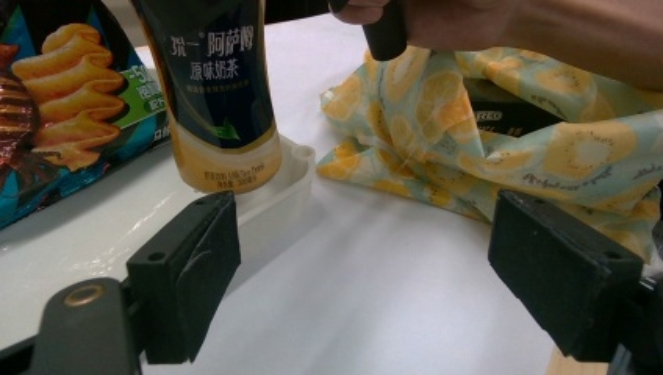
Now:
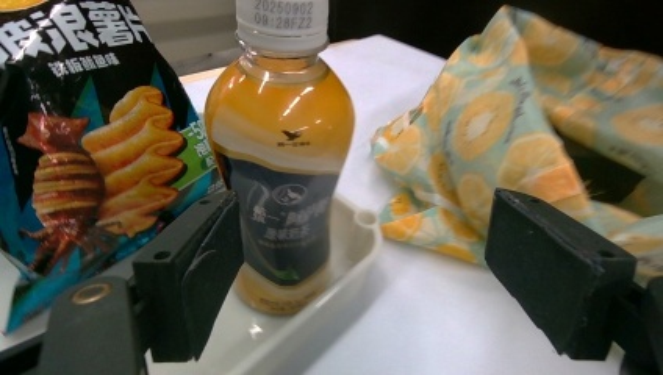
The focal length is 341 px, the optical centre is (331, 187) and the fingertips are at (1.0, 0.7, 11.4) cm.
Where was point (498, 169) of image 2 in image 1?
[415, 106]
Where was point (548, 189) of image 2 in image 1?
[447, 116]
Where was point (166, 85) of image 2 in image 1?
[104, 26]
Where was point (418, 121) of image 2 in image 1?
[358, 70]
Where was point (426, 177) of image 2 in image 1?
[364, 121]
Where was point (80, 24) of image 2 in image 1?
out of view
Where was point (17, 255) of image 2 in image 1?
out of view
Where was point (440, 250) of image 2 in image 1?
[376, 187]
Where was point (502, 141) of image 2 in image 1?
[419, 80]
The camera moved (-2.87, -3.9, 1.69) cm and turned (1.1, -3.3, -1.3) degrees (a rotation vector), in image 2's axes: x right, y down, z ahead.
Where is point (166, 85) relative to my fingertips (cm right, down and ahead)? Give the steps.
Same point in image 1: (104, 26)
Lens distortion: small
Corrected for the turn = (104, 26) rotated by (-1.1, 3.3, 1.3) degrees = (137, 35)
Parallax in y = 35 − 85 = -50 px
Pixels from centre = 35 − 187 = -152 px
Depth = (focal length × move down − pixels from centre × move ahead) ÷ parallax = (341 × (-3.9) − (-152) × 1.69) ÷ (-50) = (-1329.9 − (-256.88)) ÷ (-50) = -1073.02 ÷ (-50) = 21.5 cm
Right of the camera ≈ -10.5 cm
Down from the camera ≈ -6.5 cm
From the fingertips = (right, down, depth) − fingertips = (-10.5, -6.5, 21.5) − (1.0, 0.7, 11.4) = (-11.5, -7.2, 10.1) cm
Between the fingers? no
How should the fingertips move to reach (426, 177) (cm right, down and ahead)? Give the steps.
Same point in image 1: (364, 121)
Lens distortion: small
Corrected for the turn = (364, 121) rotated by (-1.1, 3.3, 1.3) degrees = (385, 128)
Parallax in y = 128 − 177 = -49 px
Pixels from centre = 128 − 187 = -59 px
Depth = (focal length × move down − pixels from centre × move ahead) ÷ parallax = (341 × (-3.9) − (-59) × 1.69) ÷ (-49) = (-1329.9 − (-99.71)) ÷ (-49) = -1230.19 ÷ (-49) = 25.1 cm
Right of the camera = (x − centre x) × depth ÷ focal length = (426 − 331) × 25.1 ÷ 341 = 7.0 cm
Down from the camera = (y − centre y) × depth ÷ focal length = (177 − 187) × 25.1 ÷ 341 = -0.7 cm
From the fingertips = (right, down, depth) − fingertips = (7.0, -0.7, 25.1) − (1.0, 0.7, 11.4) = (6.0, -1.4, 13.7) cm
Between the fingers? no
